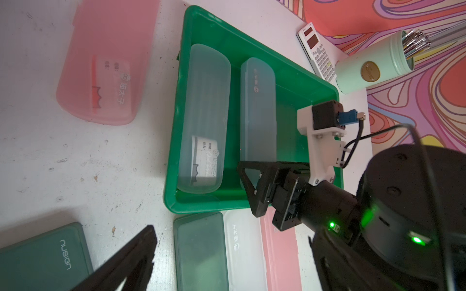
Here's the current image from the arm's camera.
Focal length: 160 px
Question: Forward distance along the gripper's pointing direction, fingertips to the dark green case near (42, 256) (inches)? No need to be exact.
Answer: Something like 1 in.

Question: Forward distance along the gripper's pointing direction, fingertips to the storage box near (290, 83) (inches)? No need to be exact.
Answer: Something like 13 in.

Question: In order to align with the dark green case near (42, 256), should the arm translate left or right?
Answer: Left, that's it.

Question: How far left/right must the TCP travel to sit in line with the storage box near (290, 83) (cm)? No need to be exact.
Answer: Roughly 13 cm to the right for the storage box near (290, 83).

